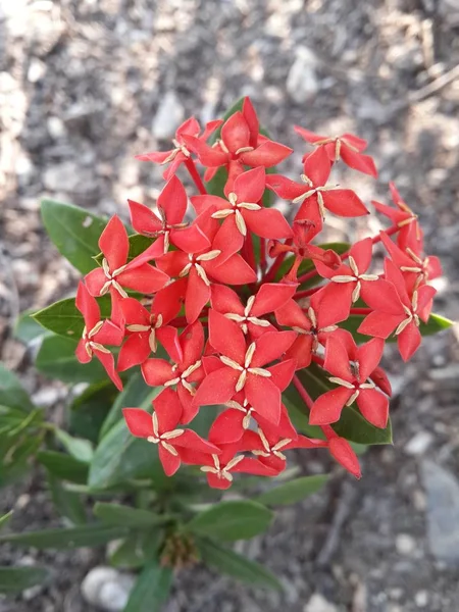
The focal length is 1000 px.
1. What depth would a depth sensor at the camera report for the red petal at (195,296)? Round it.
23 cm.
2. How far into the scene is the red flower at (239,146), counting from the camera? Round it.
25 cm.
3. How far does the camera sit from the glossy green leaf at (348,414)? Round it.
25 cm.
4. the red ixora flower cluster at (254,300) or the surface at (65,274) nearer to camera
The red ixora flower cluster at (254,300).
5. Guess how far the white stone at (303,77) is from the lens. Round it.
45 cm.
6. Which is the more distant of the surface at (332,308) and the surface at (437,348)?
The surface at (437,348).
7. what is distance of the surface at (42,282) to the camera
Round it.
40 cm.
